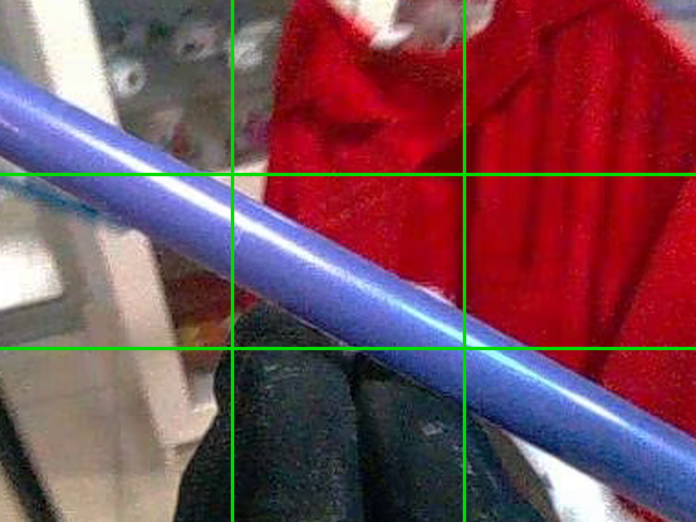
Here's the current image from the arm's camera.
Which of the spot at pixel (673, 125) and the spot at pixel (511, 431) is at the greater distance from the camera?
The spot at pixel (673, 125).
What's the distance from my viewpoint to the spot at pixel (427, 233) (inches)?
18.1 inches.
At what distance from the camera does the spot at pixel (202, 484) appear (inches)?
2.5 inches.
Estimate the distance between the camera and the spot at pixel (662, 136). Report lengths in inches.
13.1 inches.
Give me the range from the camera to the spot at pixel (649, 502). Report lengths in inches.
3.3 inches.
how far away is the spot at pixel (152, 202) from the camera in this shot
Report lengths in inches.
3.0 inches.
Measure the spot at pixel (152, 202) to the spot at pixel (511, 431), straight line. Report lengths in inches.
1.7 inches.
